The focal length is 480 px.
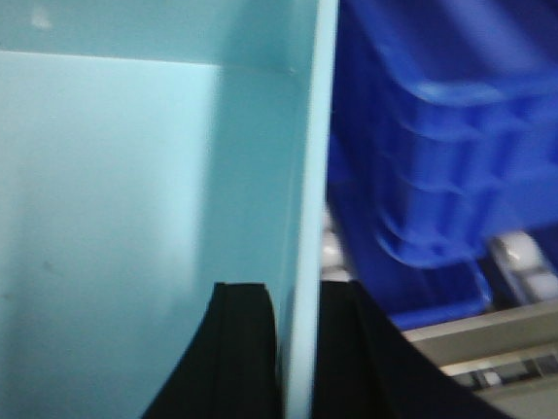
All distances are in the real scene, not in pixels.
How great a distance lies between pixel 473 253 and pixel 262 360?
1.109 ft

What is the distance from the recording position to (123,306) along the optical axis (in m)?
0.197

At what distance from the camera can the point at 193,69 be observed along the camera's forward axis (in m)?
0.227

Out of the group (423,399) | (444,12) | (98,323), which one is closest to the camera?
(423,399)

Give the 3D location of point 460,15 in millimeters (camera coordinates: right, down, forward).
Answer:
(209, -225, 548)

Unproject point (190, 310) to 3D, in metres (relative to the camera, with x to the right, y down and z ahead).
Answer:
(-0.037, 0.042, 0.203)

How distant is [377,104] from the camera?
12.11 inches

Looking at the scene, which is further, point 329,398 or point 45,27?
point 45,27

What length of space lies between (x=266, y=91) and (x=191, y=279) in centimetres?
9.5

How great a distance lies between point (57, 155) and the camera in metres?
0.208

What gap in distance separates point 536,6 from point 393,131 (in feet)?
1.285

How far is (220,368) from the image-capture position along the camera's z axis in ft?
0.272

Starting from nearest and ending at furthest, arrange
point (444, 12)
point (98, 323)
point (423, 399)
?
point (423, 399), point (98, 323), point (444, 12)

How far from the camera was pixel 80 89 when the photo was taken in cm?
21.6

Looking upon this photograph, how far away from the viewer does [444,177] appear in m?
0.297

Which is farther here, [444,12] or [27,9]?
[444,12]

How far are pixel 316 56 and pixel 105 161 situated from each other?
0.365 ft

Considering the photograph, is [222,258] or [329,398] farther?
[222,258]

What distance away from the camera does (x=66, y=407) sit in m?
0.187

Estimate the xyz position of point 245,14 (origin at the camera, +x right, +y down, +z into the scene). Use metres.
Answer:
(-0.015, -0.088, 0.214)

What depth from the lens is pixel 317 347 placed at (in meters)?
0.090

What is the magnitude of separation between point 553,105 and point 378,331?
0.732 feet

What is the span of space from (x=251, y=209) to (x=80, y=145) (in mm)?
78
